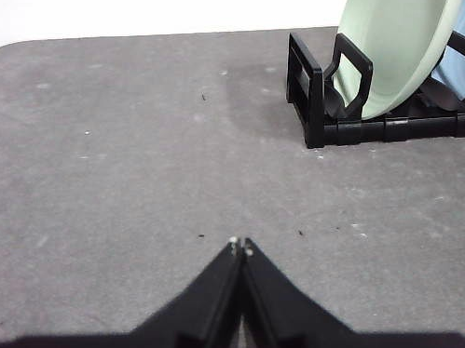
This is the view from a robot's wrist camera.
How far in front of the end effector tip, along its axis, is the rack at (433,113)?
Approximately 30.4 centimeters.
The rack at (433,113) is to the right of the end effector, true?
Yep
